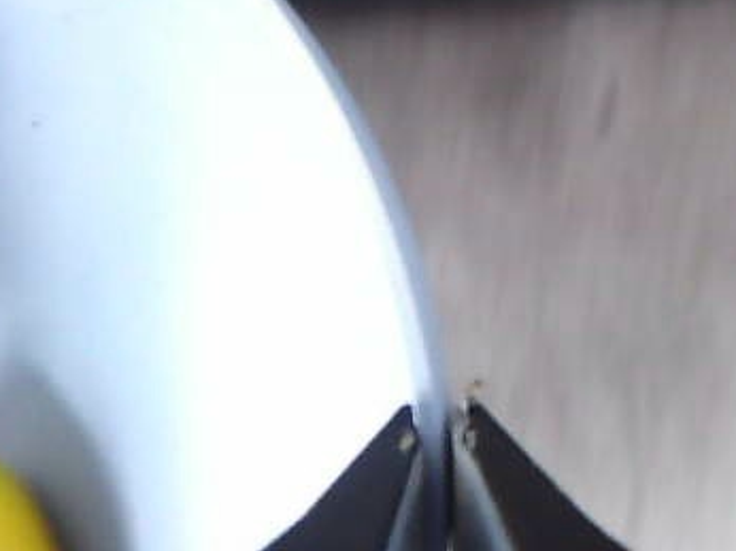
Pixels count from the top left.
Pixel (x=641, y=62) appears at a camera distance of 22.4 cm.
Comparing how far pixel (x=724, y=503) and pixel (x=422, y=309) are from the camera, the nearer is pixel (x=422, y=309).
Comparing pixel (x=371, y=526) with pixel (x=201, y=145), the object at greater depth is pixel (x=201, y=145).
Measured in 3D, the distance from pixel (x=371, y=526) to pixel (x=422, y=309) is 3.3 cm.
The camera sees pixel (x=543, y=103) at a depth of 24.0 cm.
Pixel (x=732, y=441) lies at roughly 21.6 cm from the camera.
